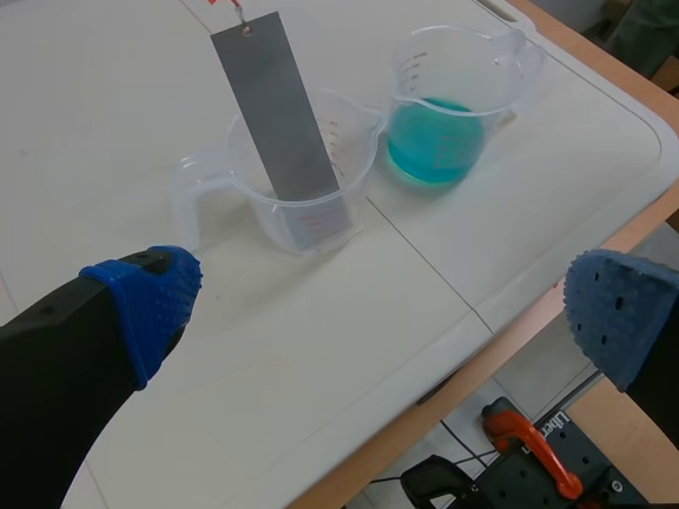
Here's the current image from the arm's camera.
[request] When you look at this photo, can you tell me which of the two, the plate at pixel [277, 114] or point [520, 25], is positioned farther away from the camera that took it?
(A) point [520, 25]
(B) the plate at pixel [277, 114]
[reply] A
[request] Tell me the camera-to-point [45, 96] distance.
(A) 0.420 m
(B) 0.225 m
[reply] A
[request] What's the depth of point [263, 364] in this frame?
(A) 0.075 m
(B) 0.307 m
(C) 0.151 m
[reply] B
